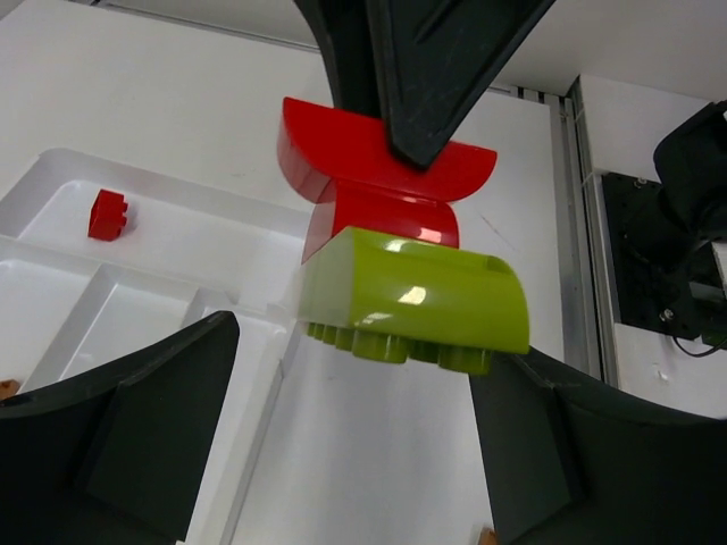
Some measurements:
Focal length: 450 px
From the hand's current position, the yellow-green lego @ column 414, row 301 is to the right.
